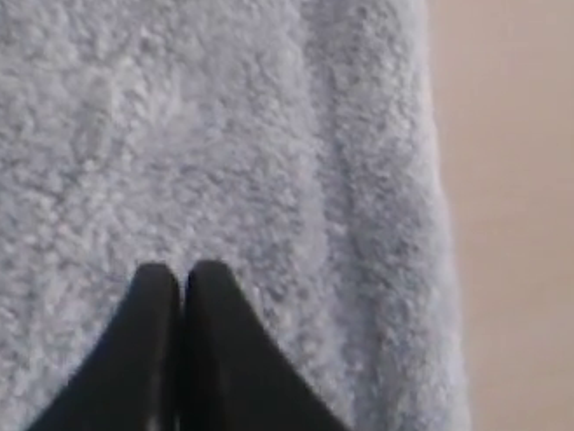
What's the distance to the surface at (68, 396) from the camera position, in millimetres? 84 millimetres
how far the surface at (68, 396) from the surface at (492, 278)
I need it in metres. 0.104 metres
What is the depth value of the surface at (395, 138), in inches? 6.3 inches
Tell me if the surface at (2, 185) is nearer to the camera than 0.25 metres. yes
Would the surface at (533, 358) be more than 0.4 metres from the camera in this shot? no
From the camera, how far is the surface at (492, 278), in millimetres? 169 millimetres
